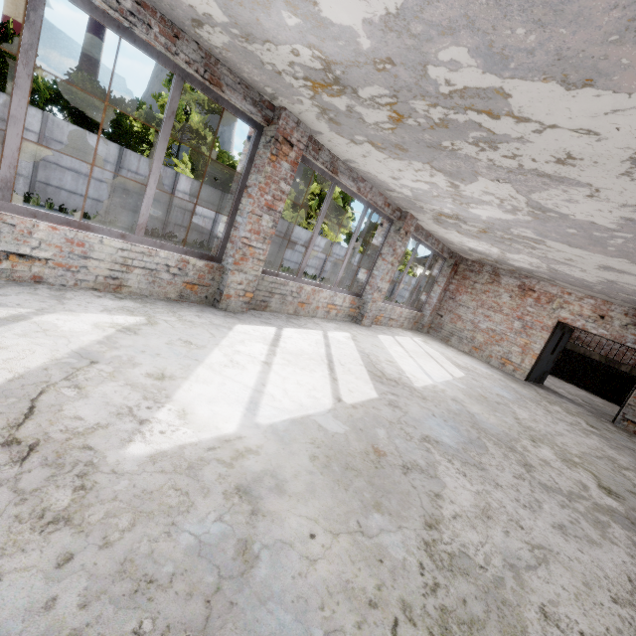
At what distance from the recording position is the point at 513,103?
2639 mm

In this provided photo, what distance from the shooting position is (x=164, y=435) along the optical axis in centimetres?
214

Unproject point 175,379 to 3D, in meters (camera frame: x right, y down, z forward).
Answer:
(-1.27, 0.55, 2.84)

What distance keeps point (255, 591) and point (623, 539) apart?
385 centimetres

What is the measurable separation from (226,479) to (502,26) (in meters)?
3.32

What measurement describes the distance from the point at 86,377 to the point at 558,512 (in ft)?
14.7

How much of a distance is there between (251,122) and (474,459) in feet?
17.5

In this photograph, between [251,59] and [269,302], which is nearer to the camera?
[251,59]

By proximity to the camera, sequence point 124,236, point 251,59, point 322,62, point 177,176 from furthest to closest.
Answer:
point 177,176
point 124,236
point 251,59
point 322,62

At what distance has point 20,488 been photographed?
4.88ft

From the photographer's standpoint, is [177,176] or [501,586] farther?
[177,176]

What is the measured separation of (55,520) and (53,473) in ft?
0.93

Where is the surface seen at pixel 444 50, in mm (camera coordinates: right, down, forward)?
(940, -1987, 2359)

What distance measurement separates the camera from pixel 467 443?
3.92 m

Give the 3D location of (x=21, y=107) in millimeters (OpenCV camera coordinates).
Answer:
(-2851, -2020, 3057)

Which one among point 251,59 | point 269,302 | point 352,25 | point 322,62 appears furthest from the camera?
point 269,302

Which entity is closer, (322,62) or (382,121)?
(322,62)

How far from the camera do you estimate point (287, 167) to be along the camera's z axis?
5039 millimetres

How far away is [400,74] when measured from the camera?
111 inches

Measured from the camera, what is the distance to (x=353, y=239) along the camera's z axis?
747 cm

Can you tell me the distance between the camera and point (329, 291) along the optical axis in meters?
7.46

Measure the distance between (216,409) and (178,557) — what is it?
124 centimetres

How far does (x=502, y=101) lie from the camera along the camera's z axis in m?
2.67
